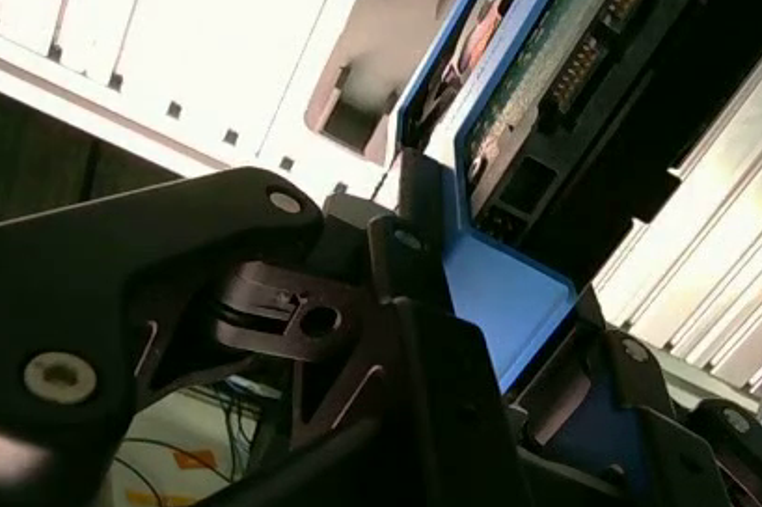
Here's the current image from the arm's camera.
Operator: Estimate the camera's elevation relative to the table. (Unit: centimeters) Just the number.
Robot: 46.4
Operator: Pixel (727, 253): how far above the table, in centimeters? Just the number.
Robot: 0.0
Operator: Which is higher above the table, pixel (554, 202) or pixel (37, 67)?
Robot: pixel (554, 202)
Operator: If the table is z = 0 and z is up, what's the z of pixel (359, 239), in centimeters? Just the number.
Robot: 35.8
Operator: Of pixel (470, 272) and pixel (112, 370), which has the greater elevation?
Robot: pixel (112, 370)
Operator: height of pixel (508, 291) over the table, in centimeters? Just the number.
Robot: 34.9
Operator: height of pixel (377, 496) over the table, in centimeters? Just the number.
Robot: 41.0
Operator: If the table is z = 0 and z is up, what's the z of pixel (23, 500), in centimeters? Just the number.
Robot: 41.8
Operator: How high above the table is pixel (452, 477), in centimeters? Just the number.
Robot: 41.0
